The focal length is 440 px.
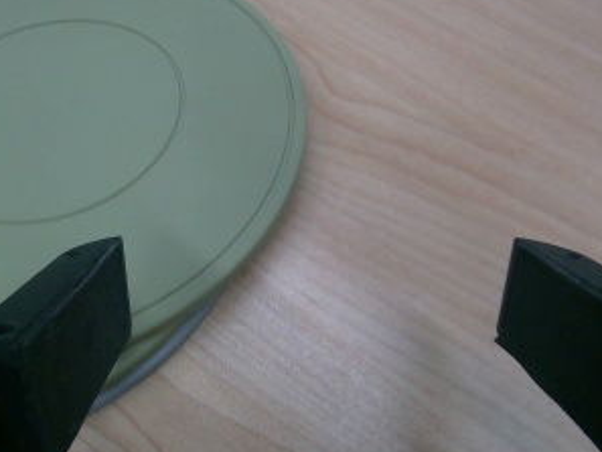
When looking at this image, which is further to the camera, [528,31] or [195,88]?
[528,31]

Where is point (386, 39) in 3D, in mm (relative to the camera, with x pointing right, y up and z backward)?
(34, 75, -180)

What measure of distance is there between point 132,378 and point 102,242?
0.158 feet

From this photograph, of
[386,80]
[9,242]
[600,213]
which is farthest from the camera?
[386,80]

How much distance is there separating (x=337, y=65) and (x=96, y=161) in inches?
3.77

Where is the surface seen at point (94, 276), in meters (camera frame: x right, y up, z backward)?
(-0.035, -0.009, -0.073)

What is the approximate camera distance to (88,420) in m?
0.109

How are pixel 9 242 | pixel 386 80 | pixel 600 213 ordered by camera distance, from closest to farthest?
pixel 9 242 < pixel 600 213 < pixel 386 80

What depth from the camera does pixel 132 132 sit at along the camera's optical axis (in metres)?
0.138

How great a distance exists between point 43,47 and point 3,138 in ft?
0.129

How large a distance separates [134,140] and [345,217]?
7.1 cm

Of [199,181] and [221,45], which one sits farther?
[221,45]

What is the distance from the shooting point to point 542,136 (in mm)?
160

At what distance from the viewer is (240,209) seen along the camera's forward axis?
0.129m

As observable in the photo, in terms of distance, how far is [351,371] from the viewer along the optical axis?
4.68 inches

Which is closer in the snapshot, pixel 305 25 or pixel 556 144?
pixel 556 144

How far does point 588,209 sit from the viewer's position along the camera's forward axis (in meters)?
0.148

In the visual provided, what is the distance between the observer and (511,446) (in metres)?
0.113

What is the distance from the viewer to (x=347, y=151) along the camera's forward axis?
0.153 m

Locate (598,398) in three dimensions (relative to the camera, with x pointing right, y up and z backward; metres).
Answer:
(0.046, -0.027, -0.070)

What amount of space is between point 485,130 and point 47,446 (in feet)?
0.514

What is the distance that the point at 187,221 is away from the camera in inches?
4.95

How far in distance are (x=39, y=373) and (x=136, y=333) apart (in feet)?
0.174
